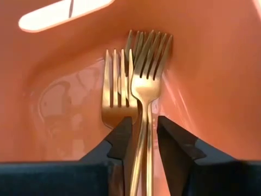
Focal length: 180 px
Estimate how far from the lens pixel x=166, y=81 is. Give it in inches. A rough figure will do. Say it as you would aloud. six inches
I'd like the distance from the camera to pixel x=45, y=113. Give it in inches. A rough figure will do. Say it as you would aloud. five inches
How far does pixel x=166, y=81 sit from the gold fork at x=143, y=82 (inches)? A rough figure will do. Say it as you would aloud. one inch
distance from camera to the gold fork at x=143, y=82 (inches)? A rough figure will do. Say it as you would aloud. five inches
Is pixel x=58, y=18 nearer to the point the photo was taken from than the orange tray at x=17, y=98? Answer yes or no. no
